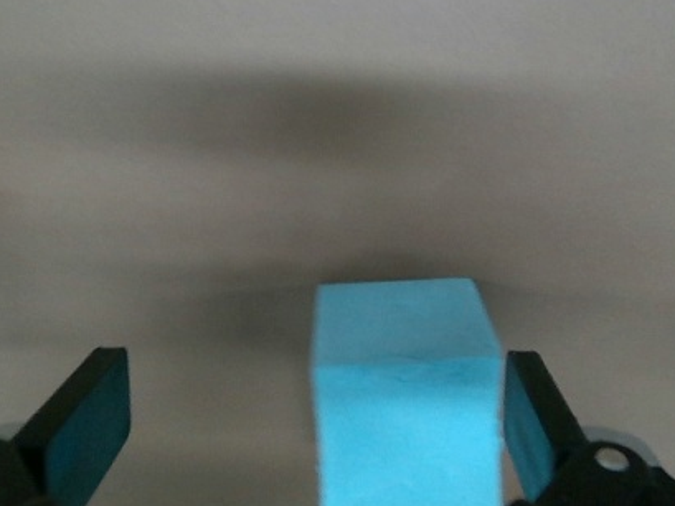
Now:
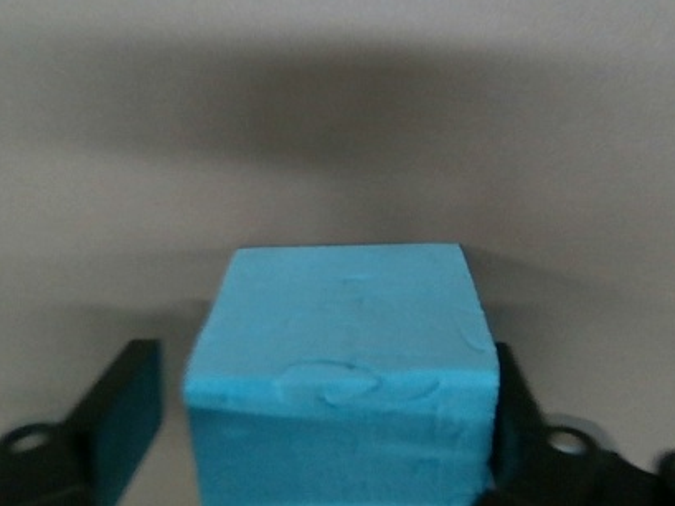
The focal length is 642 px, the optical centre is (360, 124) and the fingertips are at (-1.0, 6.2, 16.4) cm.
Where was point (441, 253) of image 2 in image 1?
[460, 284]
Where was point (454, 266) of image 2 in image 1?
[470, 293]
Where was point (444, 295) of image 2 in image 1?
[465, 313]
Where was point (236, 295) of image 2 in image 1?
[330, 315]
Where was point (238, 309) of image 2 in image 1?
[334, 323]
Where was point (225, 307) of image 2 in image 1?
[326, 323]
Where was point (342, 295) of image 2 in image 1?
[397, 314]
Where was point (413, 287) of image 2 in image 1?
[444, 308]
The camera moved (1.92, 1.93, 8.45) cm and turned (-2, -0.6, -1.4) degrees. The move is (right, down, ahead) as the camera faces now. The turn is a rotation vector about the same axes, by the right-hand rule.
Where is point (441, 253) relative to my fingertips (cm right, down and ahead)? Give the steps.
Match in image 1: (460, 284)
Lens distortion: small
Corrected for the turn = (460, 284) rotated by (2, 0.6, 1.4) degrees = (462, 263)
Disparity in x = 462 - 441 = 21 px
Pixels from centre = 462 - 360 = 102 px
Depth = (focal length · move right - pixels from centre · move ahead) / disparity = (642 · 1.92 - 102 · 8.45) / 21 = (1232.64 - 861.9) / 21 = 370.74 / 21 = 17.7 cm
Right of the camera = (x - centre x) · depth / focal length = (441 - 360) · 17.7 / 642 = 2.2 cm
Down from the camera = (y - centre y) · depth / focal length = (253 - 124) · 17.7 / 642 = 3.6 cm
Offset = (right, down, depth) - fingertips = (2.2, 3.6, 17.7) - (-1.0, 6.2, 16.4) = (3.2, -2.6, 1.3) cm
Is that point where the fingertips would close? no
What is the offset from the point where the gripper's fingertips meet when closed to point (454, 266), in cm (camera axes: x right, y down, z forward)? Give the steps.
Match in image 1: (470, 293)
Lens distortion: small
Corrected for the turn = (470, 293) rotated by (2, 0.6, 1.4) degrees = (472, 272)
Disparity in x = 472 - 454 = 18 px
Pixels from centre = 472 - 360 = 112 px
Depth = (focal length · move right - pixels from centre · move ahead) / disparity = (642 · 1.92 - 112 · 8.45) / 18 = (1232.64 - 946.4) / 18 = 286.24 / 18 = 15.9 cm
Right of the camera = (x - centre x) · depth / focal length = (454 - 360) · 15.9 / 642 = 2.3 cm
Down from the camera = (y - centre y) · depth / focal length = (266 - 124) · 15.9 / 642 = 3.5 cm
Offset = (right, down, depth) - fingertips = (2.3, 3.5, 15.9) - (-1.0, 6.2, 16.4) = (3.3, -2.7, -0.5) cm
Is that point where the fingertips would close? no
